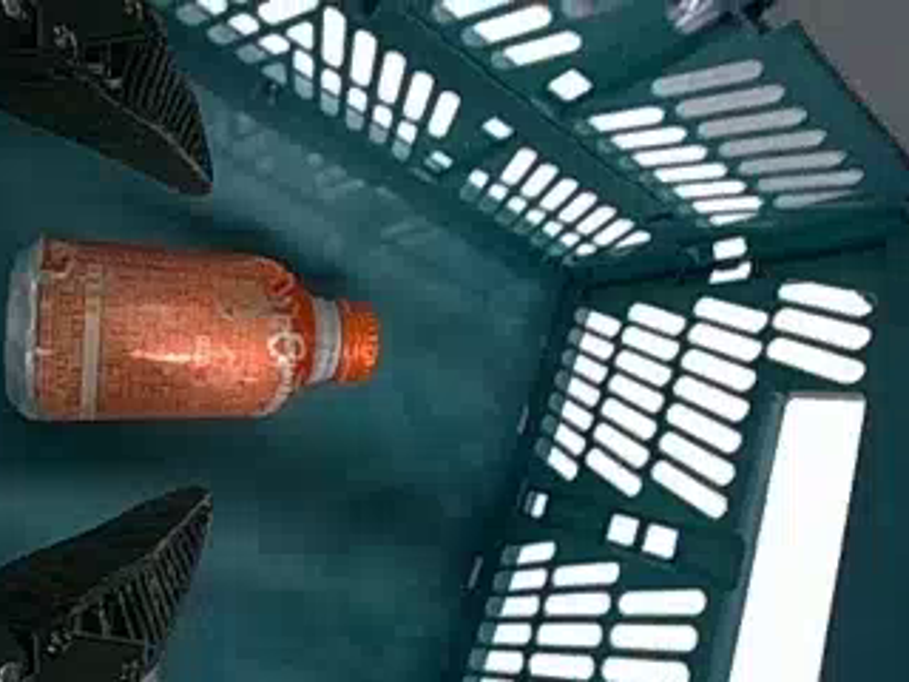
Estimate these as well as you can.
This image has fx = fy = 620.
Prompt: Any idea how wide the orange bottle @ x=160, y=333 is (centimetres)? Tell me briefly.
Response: Looks like 6.1 cm.

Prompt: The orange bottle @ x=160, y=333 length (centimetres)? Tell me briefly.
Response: Looks like 12.9 cm.

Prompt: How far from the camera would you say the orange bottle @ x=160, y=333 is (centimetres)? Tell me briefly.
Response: About 21.0 cm from the camera.

